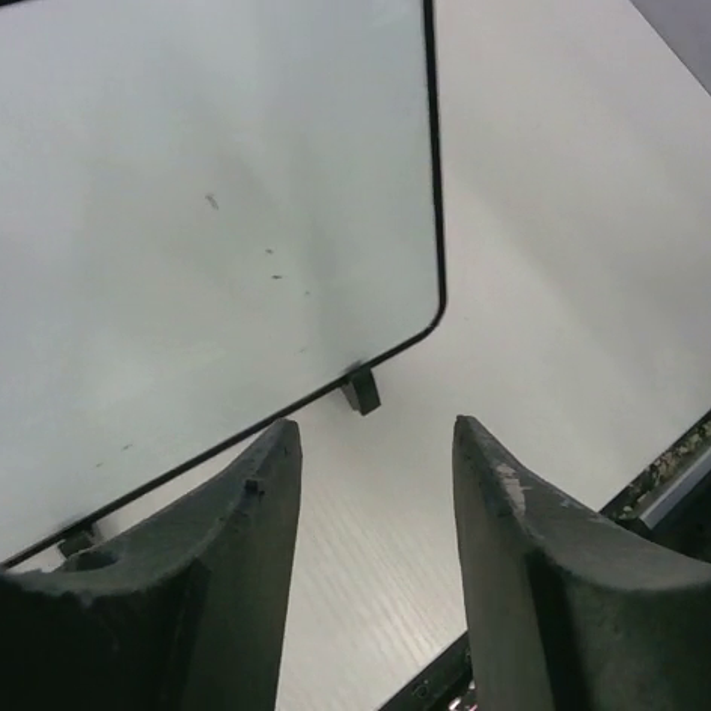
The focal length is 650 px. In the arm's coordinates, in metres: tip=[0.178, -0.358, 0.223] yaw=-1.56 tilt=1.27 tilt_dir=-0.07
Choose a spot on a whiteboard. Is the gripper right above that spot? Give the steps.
Whiteboard: pixel (88, 199)
Where the gripper would land: (281, 531)
Gap right in the picture ≈ -0.087 m
Gap up in the picture ≈ 0.097 m
Picture right, in the arm's axes = (cos(yaw), sin(yaw)) = (cos(-1.56), sin(-1.56)) = (0.011, -1.000)
Picture up, in the arm's axes = (-sin(yaw), cos(yaw)) = (1.000, 0.011)
Move = gap right · picture right + gap up · picture up = -0.087 · (0.011, -1.000) + 0.097 · (1.000, 0.011) = (0.096, 0.088) m
New position = tip + move = (0.178, -0.358) + (0.096, 0.088) = (0.274, -0.270) m
Distance to move = √(0.096² + 0.088²) = 0.130 m
Lined up (within 0.02 m)? 0.130 ≥ 0.02, so no
